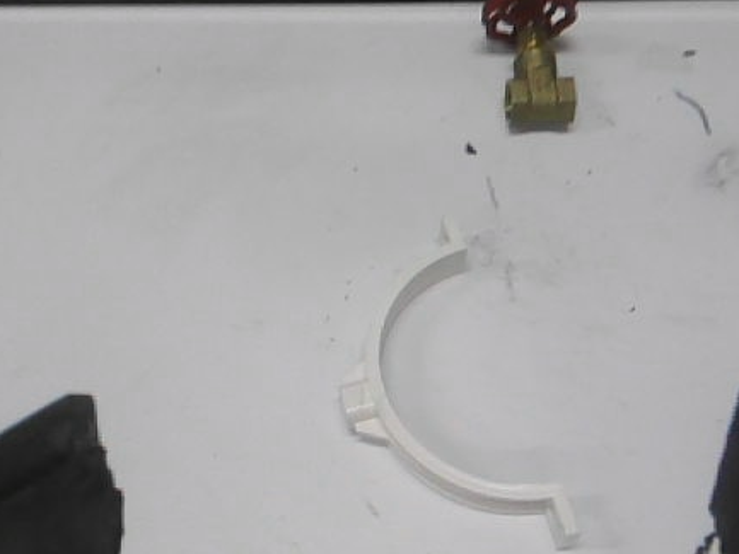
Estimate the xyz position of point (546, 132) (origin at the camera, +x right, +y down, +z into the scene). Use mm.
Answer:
(93, -76, 435)

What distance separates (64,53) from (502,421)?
30.8 cm

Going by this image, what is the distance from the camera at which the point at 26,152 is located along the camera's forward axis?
0.429 m

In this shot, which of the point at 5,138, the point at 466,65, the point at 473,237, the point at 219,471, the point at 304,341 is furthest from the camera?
the point at 466,65

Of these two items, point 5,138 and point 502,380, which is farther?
point 5,138

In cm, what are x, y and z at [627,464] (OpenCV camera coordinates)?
(10.5, 7.7, 33.8)

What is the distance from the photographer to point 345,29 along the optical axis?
1.564ft

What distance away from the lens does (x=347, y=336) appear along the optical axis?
0.373 m

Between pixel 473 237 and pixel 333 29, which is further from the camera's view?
pixel 333 29

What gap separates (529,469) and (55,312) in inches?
8.52

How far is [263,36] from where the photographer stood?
473 millimetres

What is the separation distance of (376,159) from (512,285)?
3.89 inches

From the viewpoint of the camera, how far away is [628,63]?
0.461 m

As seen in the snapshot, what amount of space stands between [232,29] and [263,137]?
8.2 cm

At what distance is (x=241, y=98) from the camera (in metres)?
0.448

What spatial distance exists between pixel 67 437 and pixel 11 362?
0.963 feet

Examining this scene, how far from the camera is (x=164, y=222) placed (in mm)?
406

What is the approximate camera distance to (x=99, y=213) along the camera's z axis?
1.342ft

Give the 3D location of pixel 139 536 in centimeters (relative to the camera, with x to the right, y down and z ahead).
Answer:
(-8.7, 9.8, 32.7)

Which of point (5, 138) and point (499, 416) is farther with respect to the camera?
point (5, 138)

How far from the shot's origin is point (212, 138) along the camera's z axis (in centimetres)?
43.3

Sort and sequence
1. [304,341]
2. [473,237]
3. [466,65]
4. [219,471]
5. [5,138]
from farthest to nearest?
1. [466,65]
2. [5,138]
3. [473,237]
4. [304,341]
5. [219,471]

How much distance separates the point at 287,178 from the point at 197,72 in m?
0.089
